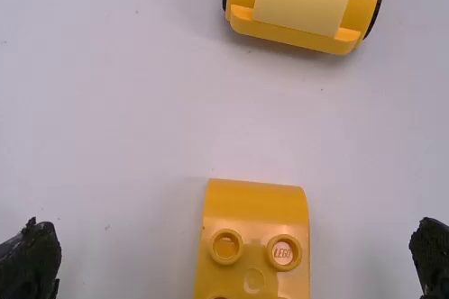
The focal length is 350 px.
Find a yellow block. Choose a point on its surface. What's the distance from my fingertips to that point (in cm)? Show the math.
Where the fingertips would meet: at (229, 241), depth ≈ 9.5 cm
Yellow block: at (252, 272), depth ≈ 9.3 cm
Forward = object depth - fingertip depth = 9.3 - 9.5 = -0.2 cm
Right of the fingertips ≈ 0.6 cm
Down from the fingertips ≈ 0.8 cm
Distance = √(forward² + right² + down²) = √((-0.2)² + 0.6² + 0.8²) = 1.0 cm
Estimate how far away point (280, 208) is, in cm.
10.2
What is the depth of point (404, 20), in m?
0.163
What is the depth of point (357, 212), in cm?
12.5
